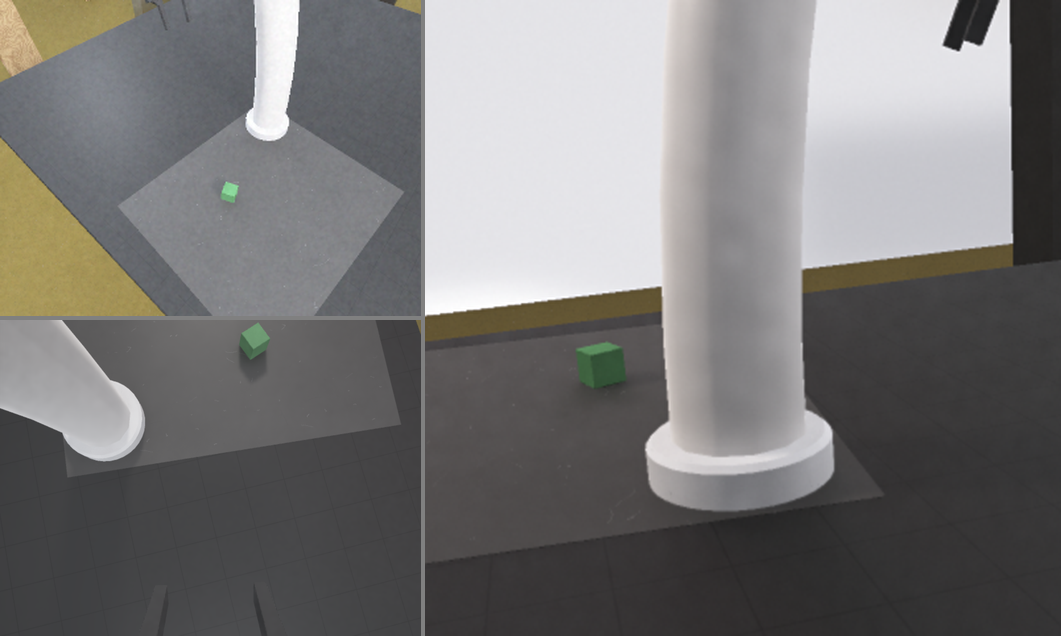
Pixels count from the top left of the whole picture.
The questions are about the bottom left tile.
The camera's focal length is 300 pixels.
Report the depth value at the point at column 108, row 590.
Options: 168 millimetres | 88 millimetres | 323 millimetres | 618 millimetres
323 millimetres
What is the distance between the camera and the cube seen at column 253, row 341?
Options: 231 millimetres | 695 millimetres | 334 millimetres | 482 millimetres
334 millimetres
Compute the depth of the point at column 279, row 439 in camera coordinates.
Options: 1372 millimetres | 2736 millimetres | 345 millimetres | 688 millimetres
345 millimetres
At what distance from the camera does the point at column 393, row 326 appear?
Options: 365 millimetres | 252 millimetres
365 millimetres
What distance separates the point at column 80, row 458 from the camera?
Options: 484 millimetres | 339 millimetres
339 millimetres
Please tell me the depth of the point at column 385, row 377 as seen from the camera.
Options: 771 millimetres | 356 millimetres | 524 millimetres | 242 millimetres
356 millimetres
Tell me how far into the scene the point at column 57, row 385 sits, measured from the camera.
Options: 348 millimetres | 170 millimetres | 83 millimetres | 41 millimetres
170 millimetres
Between the cube seen at column 253, row 341 and the point at column 57, row 385, what's the distance?
Options: 2499 millimetres | 1138 millimetres | 518 millimetres | 236 millimetres
236 millimetres
